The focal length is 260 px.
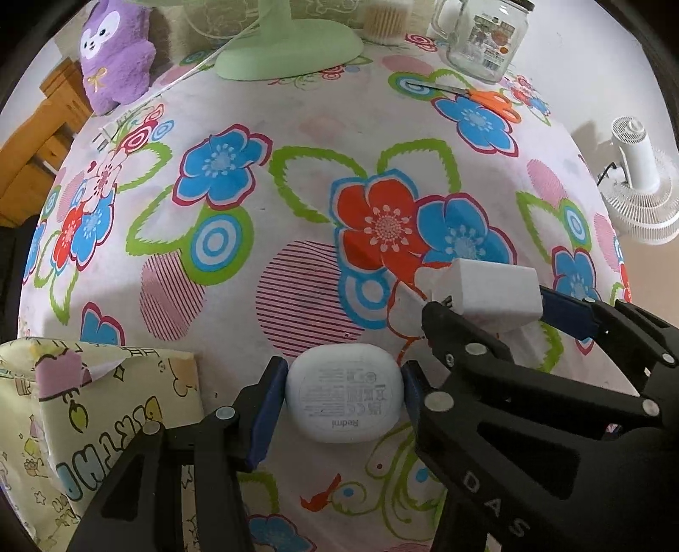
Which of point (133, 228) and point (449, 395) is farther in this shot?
point (133, 228)

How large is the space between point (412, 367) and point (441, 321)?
22 millimetres

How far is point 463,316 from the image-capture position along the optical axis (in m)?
0.10

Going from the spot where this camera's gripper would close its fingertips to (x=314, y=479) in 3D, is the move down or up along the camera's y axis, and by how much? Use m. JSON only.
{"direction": "down", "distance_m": 0.061}

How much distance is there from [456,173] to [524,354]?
129 mm

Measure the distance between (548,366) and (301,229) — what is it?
18.0cm

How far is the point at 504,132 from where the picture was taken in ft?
0.56

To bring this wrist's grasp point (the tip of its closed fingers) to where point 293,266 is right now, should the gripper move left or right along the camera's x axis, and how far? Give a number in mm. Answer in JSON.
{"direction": "left", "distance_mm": 26}

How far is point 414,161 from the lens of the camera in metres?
0.16

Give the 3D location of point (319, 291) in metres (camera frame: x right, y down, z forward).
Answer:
(-0.012, -0.003, 0.134)

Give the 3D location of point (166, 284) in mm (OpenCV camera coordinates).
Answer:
(-107, -7, 132)

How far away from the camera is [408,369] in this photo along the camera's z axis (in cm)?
10.1

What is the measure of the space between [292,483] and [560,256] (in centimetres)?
23.5

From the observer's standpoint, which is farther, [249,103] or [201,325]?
[249,103]

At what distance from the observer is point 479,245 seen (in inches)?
5.65

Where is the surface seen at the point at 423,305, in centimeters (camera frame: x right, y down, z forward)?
(4.3, 0.5, 13.4)

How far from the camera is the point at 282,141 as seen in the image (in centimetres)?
15.7

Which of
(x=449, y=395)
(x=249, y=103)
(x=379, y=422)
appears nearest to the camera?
(x=449, y=395)

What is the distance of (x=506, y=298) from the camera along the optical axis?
98 millimetres

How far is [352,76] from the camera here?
0.593 feet

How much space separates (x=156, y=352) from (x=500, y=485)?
12.6 centimetres

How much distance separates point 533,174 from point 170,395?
0.956 feet

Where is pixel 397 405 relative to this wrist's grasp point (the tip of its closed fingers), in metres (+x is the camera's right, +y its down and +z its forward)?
(0.023, 0.010, -0.030)

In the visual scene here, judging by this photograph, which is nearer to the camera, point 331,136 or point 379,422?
point 379,422

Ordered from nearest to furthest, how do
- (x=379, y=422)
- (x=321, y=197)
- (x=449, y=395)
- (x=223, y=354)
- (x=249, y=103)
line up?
(x=449, y=395) → (x=379, y=422) → (x=223, y=354) → (x=321, y=197) → (x=249, y=103)

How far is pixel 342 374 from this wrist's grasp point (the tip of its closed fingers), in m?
0.03

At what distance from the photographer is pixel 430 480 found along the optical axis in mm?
112
